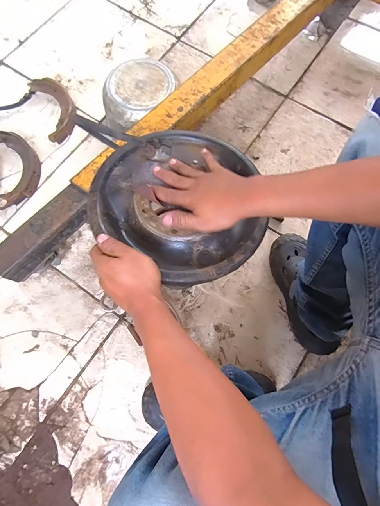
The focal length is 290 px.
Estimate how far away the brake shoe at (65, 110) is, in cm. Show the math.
Opposite edges: (35, 79), (61, 143)
Actual span across the view ≈ 20.4 cm
Span in the image = sqrt((61 - 35)^2 + (143 - 79)^2) = 69 px
Depth = focal length * actual span / span in the image = 290 * 20.4 / 69 = 85.7 cm
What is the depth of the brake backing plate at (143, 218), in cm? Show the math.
Opposite edges: (88, 220), (269, 220)
Actual span across the view ≈ 27.7 cm
Span in the image = 269 - 88 = 181 px
Depth = focal length * actual span / span in the image = 290 * 27.7 / 181 = 44.4 cm
